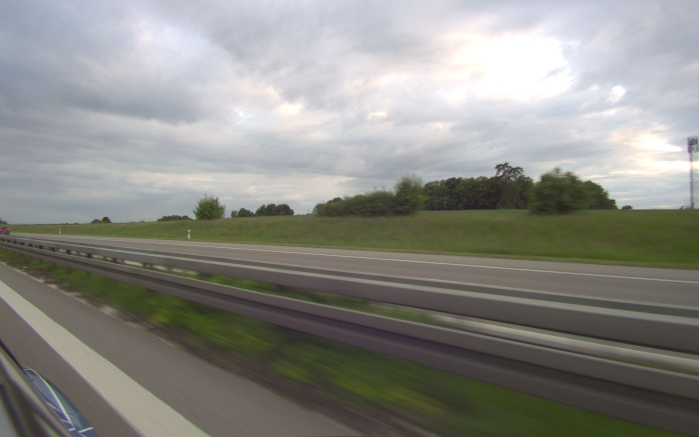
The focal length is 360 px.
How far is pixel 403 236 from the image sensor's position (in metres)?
26.4

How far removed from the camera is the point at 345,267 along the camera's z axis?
1457 centimetres

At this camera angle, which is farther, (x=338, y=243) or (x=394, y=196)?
(x=394, y=196)

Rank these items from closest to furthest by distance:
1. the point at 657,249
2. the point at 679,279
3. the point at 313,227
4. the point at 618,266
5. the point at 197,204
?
1. the point at 679,279
2. the point at 618,266
3. the point at 657,249
4. the point at 313,227
5. the point at 197,204

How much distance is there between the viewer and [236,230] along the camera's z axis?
42.1m

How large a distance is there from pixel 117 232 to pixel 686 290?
235 ft

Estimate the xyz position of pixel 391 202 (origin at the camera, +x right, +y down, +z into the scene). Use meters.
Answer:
(4.78, -1.47, 36.28)

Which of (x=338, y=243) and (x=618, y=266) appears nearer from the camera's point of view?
(x=618, y=266)

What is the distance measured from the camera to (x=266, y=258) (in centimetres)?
1882

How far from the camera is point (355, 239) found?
27.7 metres

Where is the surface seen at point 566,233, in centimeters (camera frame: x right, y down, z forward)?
(1287, 95, 2101)

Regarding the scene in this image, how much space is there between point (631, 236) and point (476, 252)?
753 cm

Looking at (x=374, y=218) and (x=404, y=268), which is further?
(x=374, y=218)

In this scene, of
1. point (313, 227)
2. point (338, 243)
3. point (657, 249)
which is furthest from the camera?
point (313, 227)

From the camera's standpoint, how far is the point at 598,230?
65.7 ft

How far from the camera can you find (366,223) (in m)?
32.5

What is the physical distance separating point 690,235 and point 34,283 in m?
25.4

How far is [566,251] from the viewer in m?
17.2

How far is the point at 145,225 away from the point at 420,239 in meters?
54.0

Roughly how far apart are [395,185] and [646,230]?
20.6m

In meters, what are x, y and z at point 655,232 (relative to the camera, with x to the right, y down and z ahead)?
(15.47, 0.76, 18.02)

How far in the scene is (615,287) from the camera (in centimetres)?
938

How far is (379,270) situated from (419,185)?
22491mm
